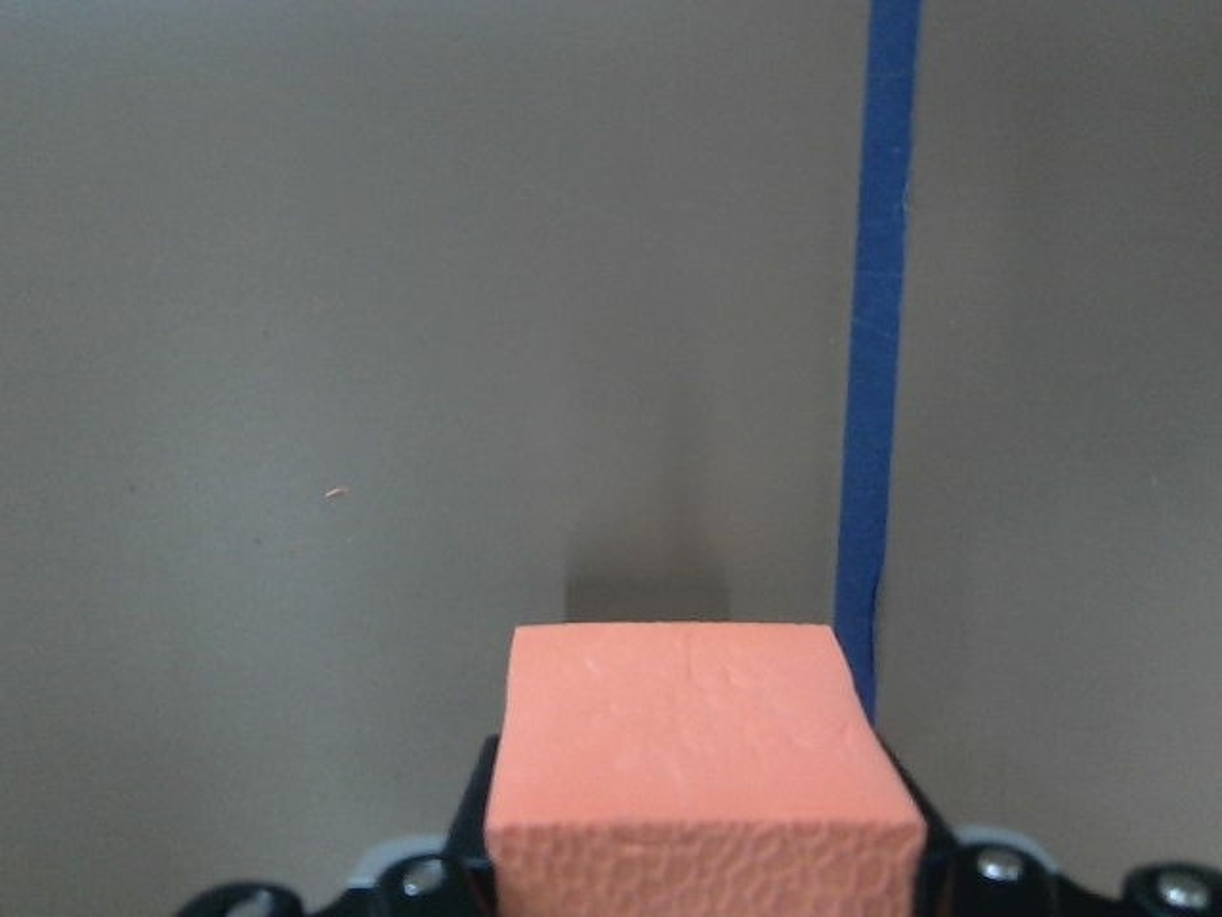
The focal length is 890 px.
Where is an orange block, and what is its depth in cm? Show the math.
Pixel: (694, 768)
Opposite edges: (495, 769), (892, 769)
Span in the image = 892 - 495 = 397 px
True span: about 5.7 cm
Distance = focal length * true span / span in the image = 890 * 5.7 / 397 = 12.8 cm
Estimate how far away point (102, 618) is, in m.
0.187
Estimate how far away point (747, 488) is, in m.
0.183
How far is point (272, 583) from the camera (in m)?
0.185
